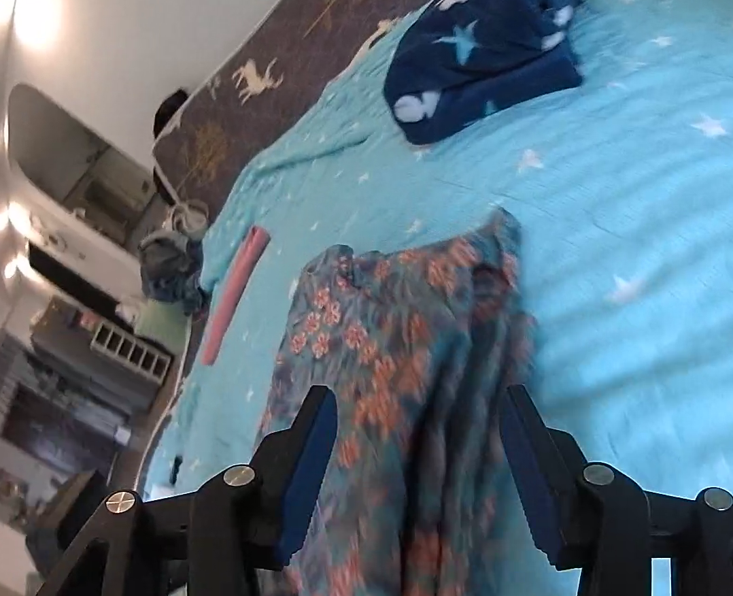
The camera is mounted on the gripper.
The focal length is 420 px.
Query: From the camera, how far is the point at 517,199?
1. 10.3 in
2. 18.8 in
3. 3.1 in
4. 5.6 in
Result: 1
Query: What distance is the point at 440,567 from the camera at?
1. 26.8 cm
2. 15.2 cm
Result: 2
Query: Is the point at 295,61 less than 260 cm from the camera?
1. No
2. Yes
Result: 2
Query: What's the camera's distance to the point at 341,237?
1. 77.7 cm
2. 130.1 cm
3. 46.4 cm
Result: 3
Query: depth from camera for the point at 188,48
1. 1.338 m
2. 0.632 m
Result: 1
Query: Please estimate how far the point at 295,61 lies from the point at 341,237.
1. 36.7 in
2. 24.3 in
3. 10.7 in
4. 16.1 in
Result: 1
